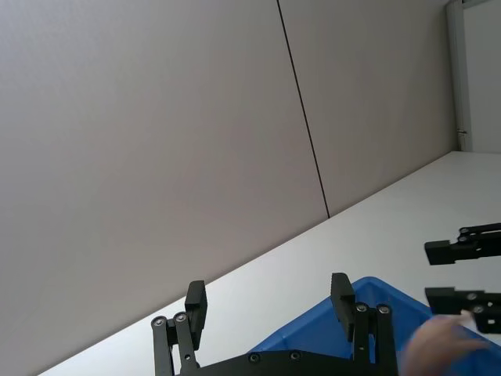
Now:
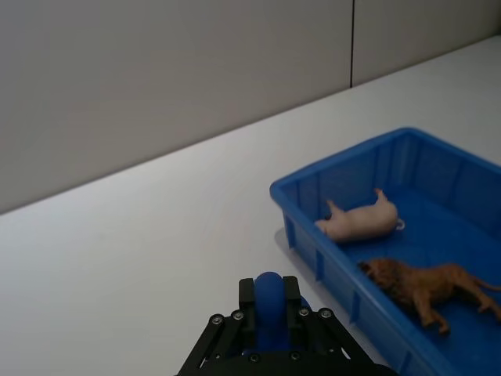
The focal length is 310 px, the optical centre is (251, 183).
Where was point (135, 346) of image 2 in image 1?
out of view
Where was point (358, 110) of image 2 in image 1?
[336, 243]
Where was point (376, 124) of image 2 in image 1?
[353, 257]
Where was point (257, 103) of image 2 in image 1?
[242, 248]
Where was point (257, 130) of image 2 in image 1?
[243, 275]
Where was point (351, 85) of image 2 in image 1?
[329, 215]
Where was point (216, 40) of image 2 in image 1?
[195, 203]
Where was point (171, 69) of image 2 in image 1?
[157, 234]
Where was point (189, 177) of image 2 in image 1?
hidden
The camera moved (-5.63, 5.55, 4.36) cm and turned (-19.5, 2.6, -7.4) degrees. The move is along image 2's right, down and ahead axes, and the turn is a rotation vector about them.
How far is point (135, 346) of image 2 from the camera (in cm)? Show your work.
Match in image 1: out of view, so can't triangulate
Estimated depth ≈ 24.4 cm
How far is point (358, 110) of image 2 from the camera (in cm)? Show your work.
Match in image 1: (336, 243)
Lens distortion: small
Corrected for the turn = (336, 243) rotated by (19.5, -2.6, 7.4) degrees = (319, 146)
Disparity in x = 319 − 358 = -39 px
Pixels from centre = 319 − 251 = 68 px
Depth = (focal length × move right − pixels from centre × move ahead) / disparity = (310 × (-5.63) − 68 × 4.36) / (-39) = (-1745.3 − 296.48) / (-39) = -2041.78 / (-39) = 52.4 cm
